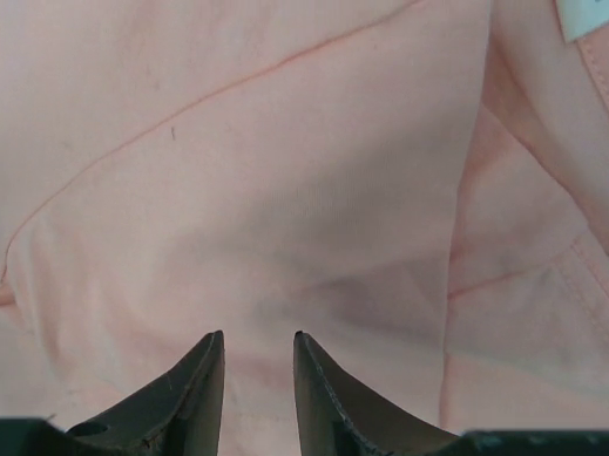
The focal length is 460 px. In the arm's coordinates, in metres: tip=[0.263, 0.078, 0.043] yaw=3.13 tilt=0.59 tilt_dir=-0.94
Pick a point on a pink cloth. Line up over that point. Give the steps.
Pink cloth: at (117, 181)
Going straight down, the gripper lands at: (292, 299)
Error right in the picture ≈ -0.073 m
Error up in the picture ≈ 0.041 m
Picture right, in the arm's axes = (cos(yaw), sin(yaw)) = (cos(3.13), sin(3.13)) = (-1.000, 0.012)
Picture up, in the arm's axes = (-sin(yaw), cos(yaw)) = (-0.012, -1.000)
Move = error right × picture right + error up × picture up = -0.073 × (-1.000, 0.012) + 0.041 × (-0.012, -1.000) = (0.073, -0.042) m
Goal = tip + move = (0.263, 0.078) + (0.073, -0.042) = (0.336, 0.036) m
Length of the move = √(0.073² + (-0.042)²) = 0.084 m
Lined up to begin with (within 0.02 m)? 0.084 ≥ 0.02, so no
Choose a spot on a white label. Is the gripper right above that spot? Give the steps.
White label: at (589, 20)
Going straight down, the gripper lands at: (292, 299)
Error right in the picture ≈ 0.076 m
Error up in the picture ≈ 0.091 m
Picture right, in the arm's axes = (cos(yaw), sin(yaw)) = (cos(3.13), sin(3.13)) = (-1.000, 0.012)
Picture up, in the arm's axes = (-sin(yaw), cos(yaw)) = (-0.012, -1.000)
Move = error right × picture right + error up × picture up = 0.076 × (-1.000, 0.012) + 0.091 × (-0.012, -1.000) = (-0.077, -0.090) m
Goal = tip + move = (0.263, 0.078) + (-0.077, -0.090) = (0.186, -0.012) m
Length of the move = √((-0.077)² + (-0.090)²) = 0.118 m
Lined up (within 0.02 m)? 0.118 ≥ 0.02, so no
